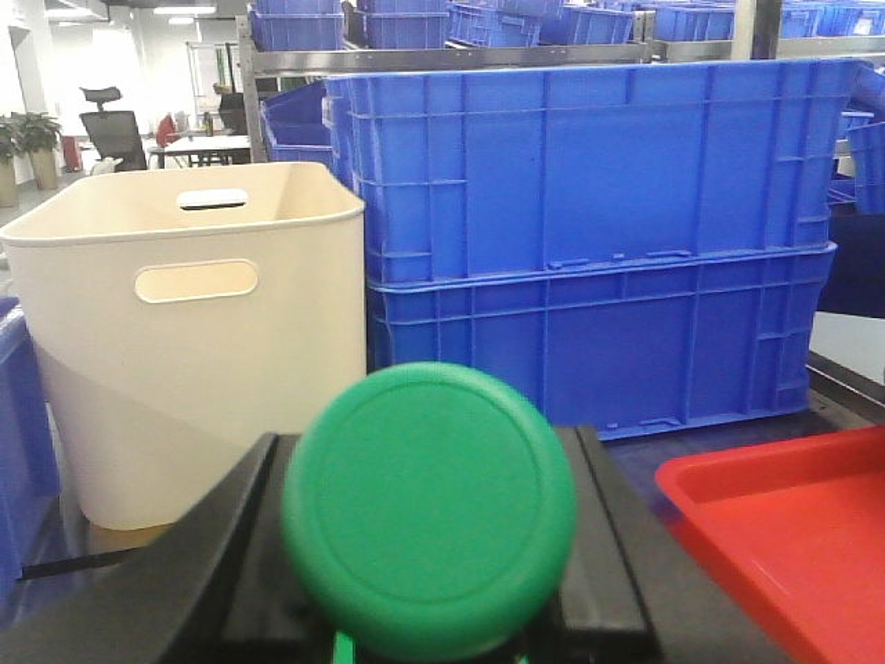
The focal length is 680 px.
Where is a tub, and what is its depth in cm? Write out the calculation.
Position in the image: (179, 374)
Edges: (43, 376), (363, 277)
Size in pixels = sqrt((363 - 43)^2 + (376 - 277)^2) = 335 px
True size ≈ 22.8 cm
Distance from the camera = focal length * true size / size in pixels = 680 * 22.8 / 335 = 46.3 cm
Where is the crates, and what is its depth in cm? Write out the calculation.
Position in the image: (595, 235)
Edges: (356, 180), (831, 159)
Size in pixels = sqrt((831 - 356)^2 + (180 - 159)^2) = 475 px
True size ≈ 40.2 cm
Distance from the camera = focal length * true size / size in pixels = 680 * 40.2 / 475 = 57.5 cm
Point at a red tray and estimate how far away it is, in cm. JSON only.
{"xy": [794, 533], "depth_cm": 48.8}
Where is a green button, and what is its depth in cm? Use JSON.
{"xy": [430, 505], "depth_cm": 7.8}
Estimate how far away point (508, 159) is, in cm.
52.6
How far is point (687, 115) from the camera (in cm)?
54.3
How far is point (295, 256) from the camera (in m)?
0.471
